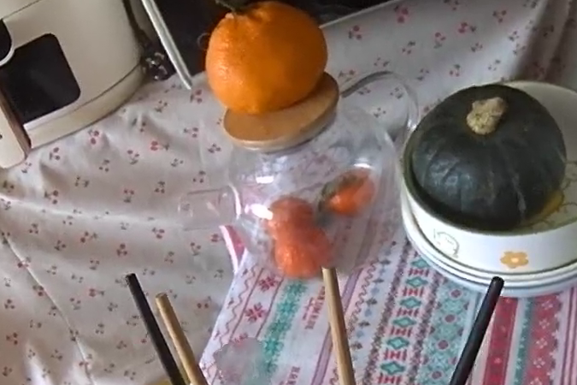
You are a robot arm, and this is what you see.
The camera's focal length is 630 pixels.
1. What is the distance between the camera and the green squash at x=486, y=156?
roughly 386 mm
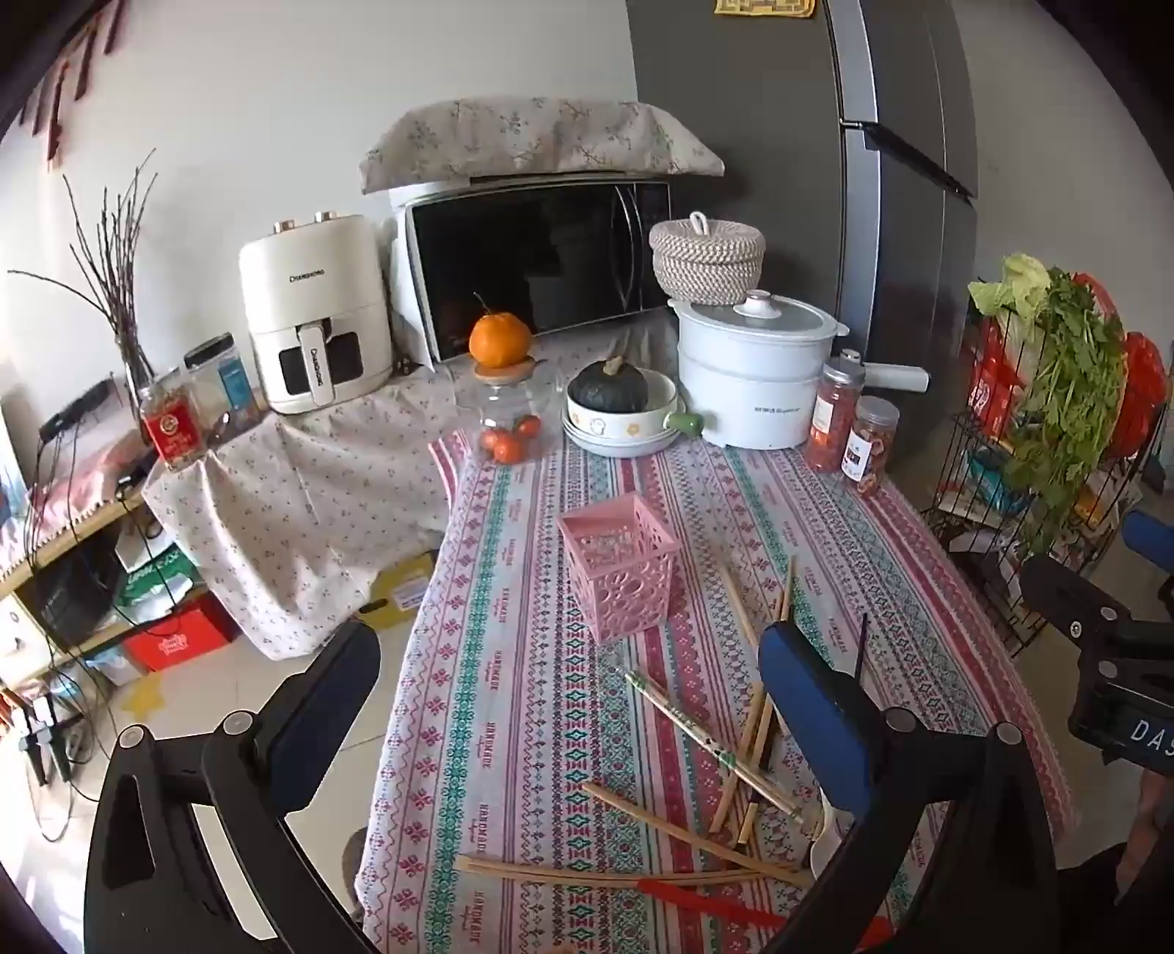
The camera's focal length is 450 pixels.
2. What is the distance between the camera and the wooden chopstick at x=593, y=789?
roughly 272 mm
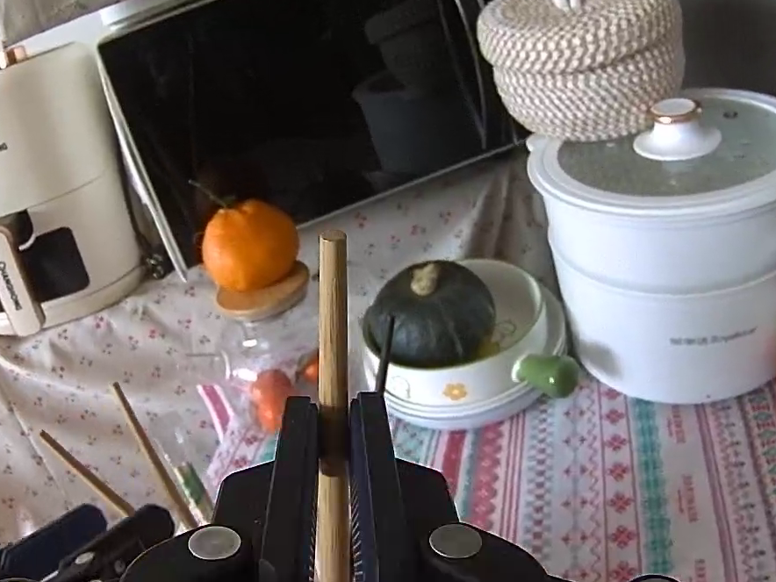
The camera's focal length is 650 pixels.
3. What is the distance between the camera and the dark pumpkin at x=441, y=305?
roughly 498 mm
